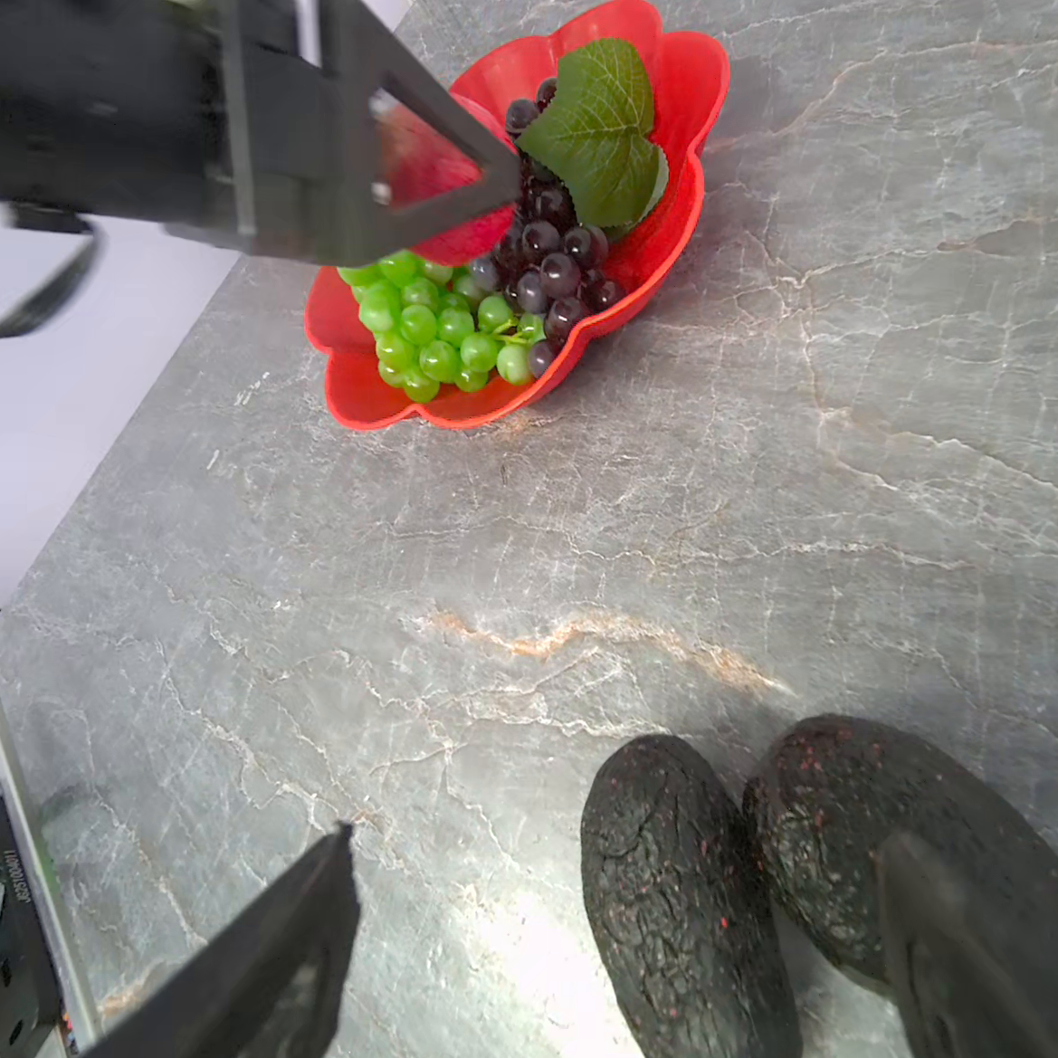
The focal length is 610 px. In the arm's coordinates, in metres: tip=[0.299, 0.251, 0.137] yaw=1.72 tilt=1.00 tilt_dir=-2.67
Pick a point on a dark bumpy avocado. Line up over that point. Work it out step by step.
Dark bumpy avocado: at (675, 897)
Going straight down, the gripper lands at: (747, 856)
Gap right in the picture ≈ -0.017 m
Gap up in the picture ≈ -0.008 m
Picture right, in the arm's axes = (cos(yaw), sin(yaw)) = (cos(1.72), sin(1.72)) = (-0.149, 0.989)
Picture up, in the arm's axes = (-sin(yaw), cos(yaw)) = (-0.989, -0.149)
Move = gap right × picture right + gap up × picture up = -0.017 × (-0.149, 0.989) + (-0.008) × (-0.989, -0.149) = (0.010, -0.016) m
Target = tip + move = (0.299, 0.251) + (0.010, -0.016) = (0.309, 0.235) m
Length of the move = √(0.010² + (-0.016)²) = 0.019 m
Lined up to begin with (within 0.02 m)? 0.019 < 0.02, so yes
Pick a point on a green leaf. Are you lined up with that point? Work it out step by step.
Green leaf: at (585, 136)
Going straight down, the gripper lands at: (747, 856)
Gap right in the picture ≈ -0.042 m
Gap up in the picture ≈ 0.285 m
Picture right, in the arm's axes = (cos(yaw), sin(yaw)) = (cos(1.72), sin(1.72)) = (-0.149, 0.989)
Picture up, in the arm's axes = (-sin(yaw), cos(yaw)) = (-0.989, -0.149)
Move = gap right × picture right + gap up × picture up = -0.042 × (-0.149, 0.989) + 0.285 × (-0.989, -0.149) = (-0.276, -0.084) m
Target = tip + move = (0.299, 0.251) + (-0.276, -0.084) = (0.023, 0.167) m
Length of the move = √((-0.276)² + (-0.084)²) = 0.288 m
Lined up (within 0.02 m)? 0.288 ≥ 0.02, so no
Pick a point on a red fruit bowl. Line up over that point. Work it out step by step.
Red fruit bowl: at (681, 56)
Going straight down, the gripper lands at: (747, 856)
Gap right in the picture ≈ 0.007 m (as if seen from straight overhead; perspective puts the point's pixel left of the landing spot)
Gap up in the picture ≈ 0.320 m
Picture right, in the arm's axes = (cos(yaw), sin(yaw)) = (cos(1.72), sin(1.72)) = (-0.149, 0.989)
Picture up, in the arm's axes = (-sin(yaw), cos(yaw)) = (-0.989, -0.149)
Move = gap right × picture right + gap up × picture up = 0.007 × (-0.149, 0.989) + 0.320 × (-0.989, -0.149) = (-0.318, -0.041) m
Target = tip + move = (0.299, 0.251) + (-0.318, -0.041) = (-0.019, 0.210) m
Length of the move = √((-0.318)² + (-0.041)²) = 0.321 m
Lined up to begin with (within 0.02 m)? 0.321 ≥ 0.02, so no
